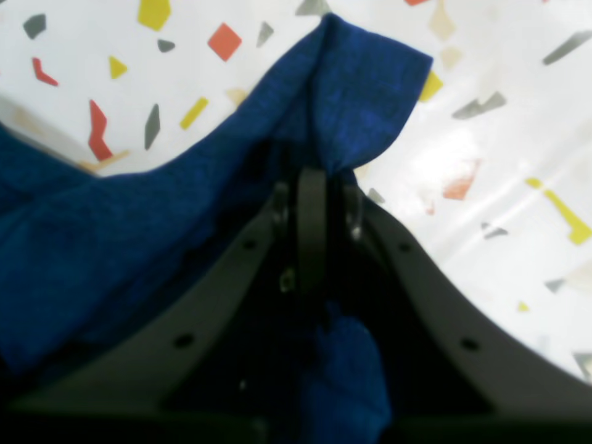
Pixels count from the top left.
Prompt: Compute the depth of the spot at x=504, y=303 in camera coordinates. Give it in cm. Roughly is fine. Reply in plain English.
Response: It's about 11 centimeters away.

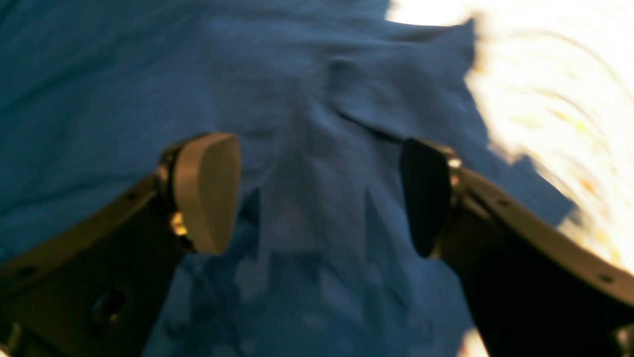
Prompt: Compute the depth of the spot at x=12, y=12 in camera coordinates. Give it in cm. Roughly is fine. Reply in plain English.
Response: It's about 22 centimeters away.

